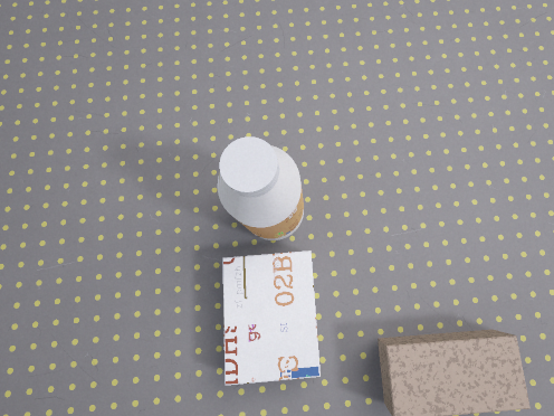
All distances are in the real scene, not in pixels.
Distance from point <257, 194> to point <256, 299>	10.8cm
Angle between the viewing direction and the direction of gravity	12 degrees
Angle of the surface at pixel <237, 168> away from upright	90 degrees
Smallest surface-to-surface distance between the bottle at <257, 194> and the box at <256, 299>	1.3cm
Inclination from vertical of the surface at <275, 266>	90 degrees
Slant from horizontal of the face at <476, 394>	0 degrees
